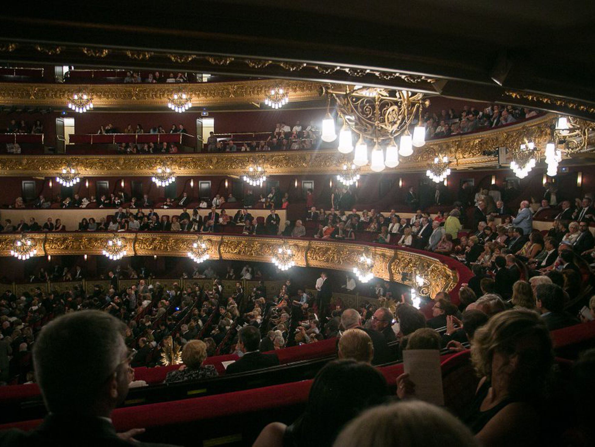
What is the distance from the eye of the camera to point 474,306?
457 centimetres

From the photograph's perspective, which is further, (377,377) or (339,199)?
(339,199)

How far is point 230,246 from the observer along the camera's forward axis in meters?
22.5

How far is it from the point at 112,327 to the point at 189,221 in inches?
892

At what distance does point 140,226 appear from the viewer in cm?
2402

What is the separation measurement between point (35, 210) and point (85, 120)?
589 cm

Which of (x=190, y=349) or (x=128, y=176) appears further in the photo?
(x=128, y=176)

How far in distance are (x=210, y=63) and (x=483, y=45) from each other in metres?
2.04

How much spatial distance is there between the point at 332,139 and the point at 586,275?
12.8 feet

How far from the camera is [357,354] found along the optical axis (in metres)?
2.74

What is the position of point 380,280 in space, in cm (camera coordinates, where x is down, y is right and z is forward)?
(227, 331, 1870)

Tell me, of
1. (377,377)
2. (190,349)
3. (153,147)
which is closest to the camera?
(377,377)

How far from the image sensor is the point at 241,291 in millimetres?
19750

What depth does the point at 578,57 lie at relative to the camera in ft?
12.3

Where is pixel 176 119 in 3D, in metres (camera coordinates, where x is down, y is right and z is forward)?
(-6.05, -7.10, 27.41)

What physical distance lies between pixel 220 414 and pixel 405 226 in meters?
15.0

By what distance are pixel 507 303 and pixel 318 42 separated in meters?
4.14

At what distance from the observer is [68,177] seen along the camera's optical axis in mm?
24297

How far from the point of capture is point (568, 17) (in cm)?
308

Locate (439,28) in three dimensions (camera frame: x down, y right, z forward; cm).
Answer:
(-136, 99, 326)

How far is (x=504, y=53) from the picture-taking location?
3533 millimetres

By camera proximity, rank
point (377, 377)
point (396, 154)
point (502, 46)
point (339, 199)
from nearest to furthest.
point (377, 377) → point (502, 46) → point (396, 154) → point (339, 199)

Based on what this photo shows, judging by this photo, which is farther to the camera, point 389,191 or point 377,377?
point 389,191
